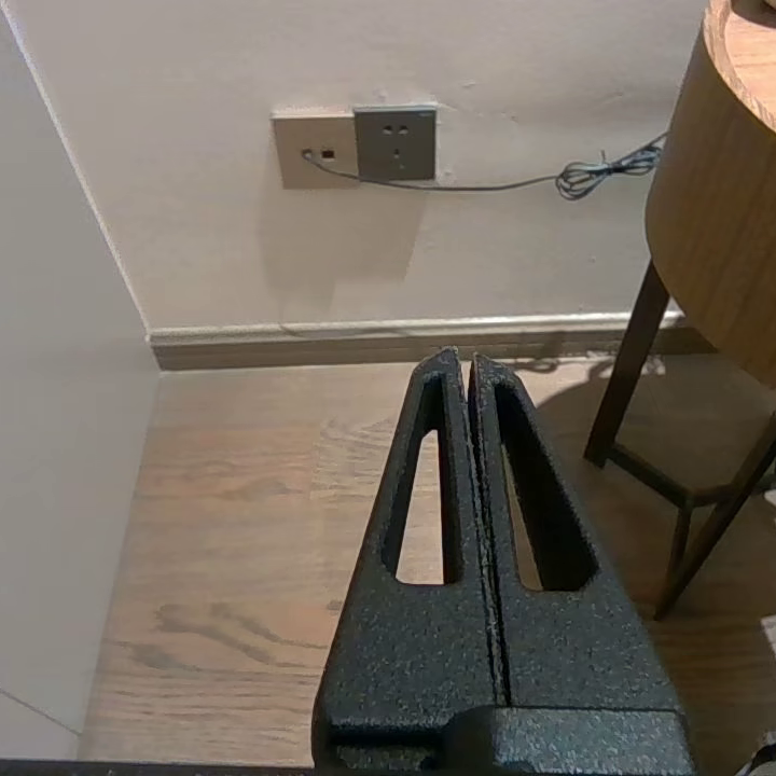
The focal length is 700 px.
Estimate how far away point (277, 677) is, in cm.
76.9
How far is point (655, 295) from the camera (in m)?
0.70
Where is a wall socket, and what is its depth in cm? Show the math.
Position in the image: (375, 141)
Endpoints: (277, 153), (434, 142)
Span in the image = √((434 - 277)² + (153 - 142)²) = 157 px
Physical span ≈ 17.3 cm
Depth = focal length × physical span / span in the image = 700 × 17.3 / 157 = 77.1 cm
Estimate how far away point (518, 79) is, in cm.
70.7
